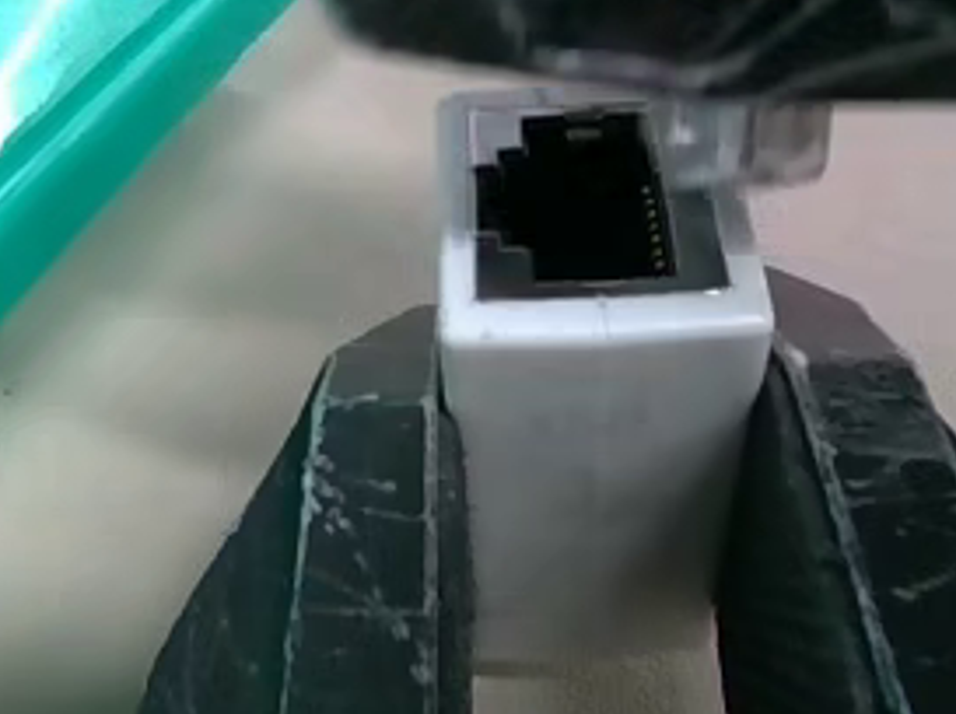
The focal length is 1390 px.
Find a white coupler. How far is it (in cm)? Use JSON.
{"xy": [600, 365], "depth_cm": 7.5}
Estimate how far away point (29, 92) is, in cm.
9.1
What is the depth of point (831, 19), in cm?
6.2
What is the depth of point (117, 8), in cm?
9.7
